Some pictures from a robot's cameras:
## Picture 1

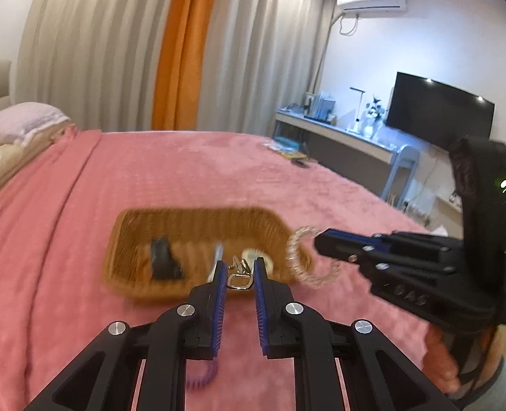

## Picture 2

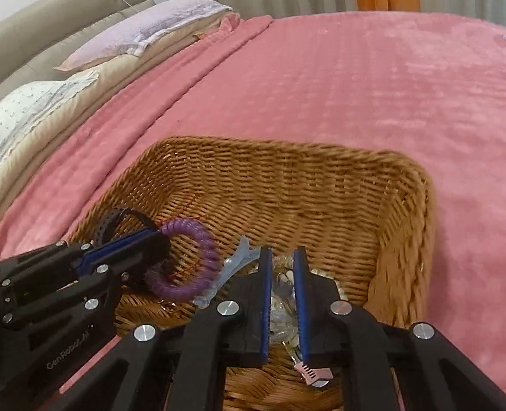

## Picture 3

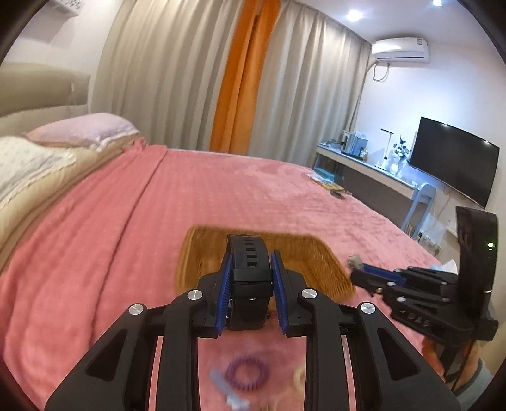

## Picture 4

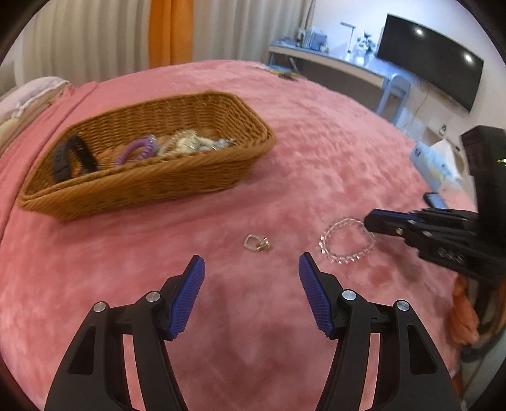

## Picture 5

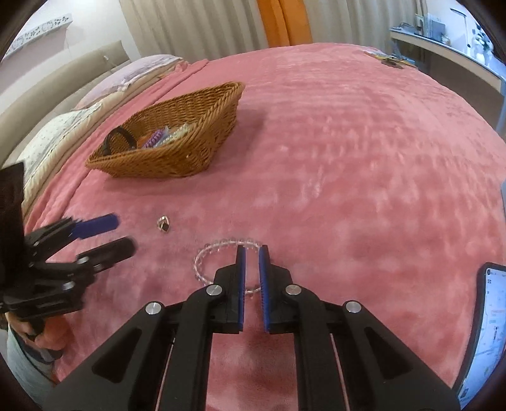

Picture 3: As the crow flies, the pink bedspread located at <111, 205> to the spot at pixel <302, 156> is 217 centimetres.
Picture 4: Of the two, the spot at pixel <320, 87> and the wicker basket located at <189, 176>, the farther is the spot at pixel <320, 87>.
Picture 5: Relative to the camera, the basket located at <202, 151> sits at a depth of 21 centimetres.
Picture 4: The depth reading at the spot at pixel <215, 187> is 19 centimetres.
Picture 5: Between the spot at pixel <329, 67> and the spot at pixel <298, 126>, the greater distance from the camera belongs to the spot at pixel <329, 67>.
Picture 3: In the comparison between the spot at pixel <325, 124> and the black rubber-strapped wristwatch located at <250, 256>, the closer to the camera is the black rubber-strapped wristwatch located at <250, 256>.
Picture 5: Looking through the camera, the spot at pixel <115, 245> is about 12 centimetres away.
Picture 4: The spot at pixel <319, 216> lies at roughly 19 centimetres from the camera.
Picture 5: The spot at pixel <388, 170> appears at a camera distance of 16 centimetres.
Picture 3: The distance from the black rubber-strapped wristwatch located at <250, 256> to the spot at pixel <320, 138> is 241 centimetres.
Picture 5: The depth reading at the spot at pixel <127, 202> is 24 centimetres.
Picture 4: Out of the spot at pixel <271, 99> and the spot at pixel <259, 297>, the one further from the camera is the spot at pixel <271, 99>.
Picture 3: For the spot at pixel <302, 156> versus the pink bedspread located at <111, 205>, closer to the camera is the pink bedspread located at <111, 205>.
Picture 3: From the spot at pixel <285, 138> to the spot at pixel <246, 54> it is 106 centimetres.
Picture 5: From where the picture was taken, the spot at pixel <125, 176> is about 28 centimetres away.
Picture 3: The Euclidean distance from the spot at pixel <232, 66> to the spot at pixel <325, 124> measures 130 centimetres.
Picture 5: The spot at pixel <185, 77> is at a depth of 81 centimetres.
